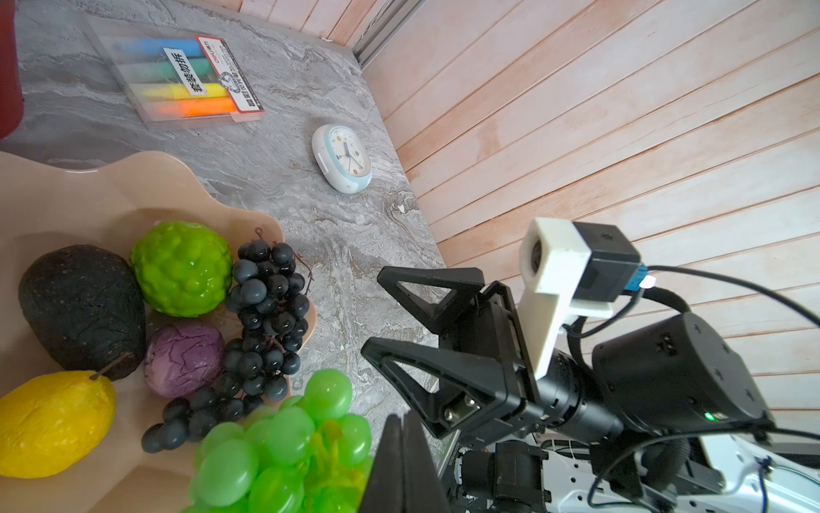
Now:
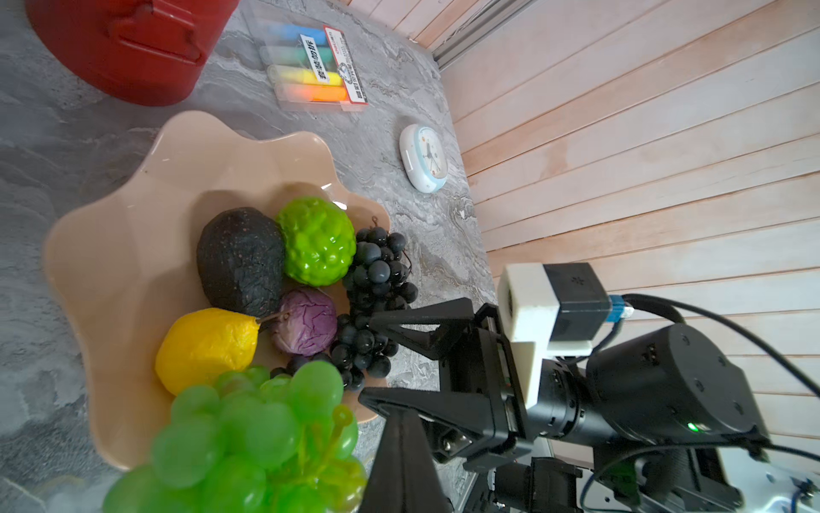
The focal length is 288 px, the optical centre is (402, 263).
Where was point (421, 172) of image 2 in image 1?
[338, 173]
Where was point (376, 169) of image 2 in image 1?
[284, 177]
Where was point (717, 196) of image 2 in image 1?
[641, 153]
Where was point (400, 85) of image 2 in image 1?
[310, 86]
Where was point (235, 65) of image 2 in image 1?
[80, 90]
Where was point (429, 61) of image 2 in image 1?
[346, 58]
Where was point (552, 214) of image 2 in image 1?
[495, 195]
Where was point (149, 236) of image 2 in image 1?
out of view
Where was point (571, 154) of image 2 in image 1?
[501, 132]
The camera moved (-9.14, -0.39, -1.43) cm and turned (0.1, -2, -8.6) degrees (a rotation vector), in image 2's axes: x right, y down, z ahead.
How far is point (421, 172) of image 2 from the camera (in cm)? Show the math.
In image 1: (338, 173)
Lens distortion: small
Corrected for the turn = (338, 173) rotated by (-0.1, 2, 8.6) degrees = (362, 166)
Shift in x = 362 - 421 = -59 px
Pixels from centre = 362 - 402 = -40 px
Depth = (focal length * move right - pixels from centre * move ahead) / shift = (288 * (-9.14) - (-40) * (-1.43)) / (-59) = (-2632.32 - 57.2) / (-59) = -2689.52 / (-59) = 45.6 cm
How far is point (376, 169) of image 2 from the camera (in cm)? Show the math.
In image 1: (284, 177)
Lens distortion: small
Corrected for the turn = (284, 177) rotated by (-0.1, 2, 8.6) degrees = (309, 163)
Shift in x = 309 - 376 = -67 px
Pixels from centre = 309 - 402 = -93 px
Depth = (focal length * move right - pixels from centre * move ahead) / shift = (288 * (-9.14) - (-93) * (-1.43)) / (-67) = (-2632.32 - 132.99) / (-67) = -2765.31 / (-67) = 41.3 cm
